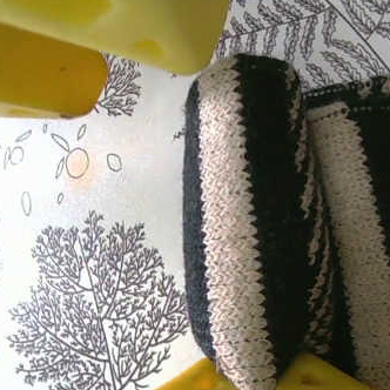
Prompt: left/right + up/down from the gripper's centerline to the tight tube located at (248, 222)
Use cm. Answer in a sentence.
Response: I'd say 0.2 cm left and 3.6 cm up.

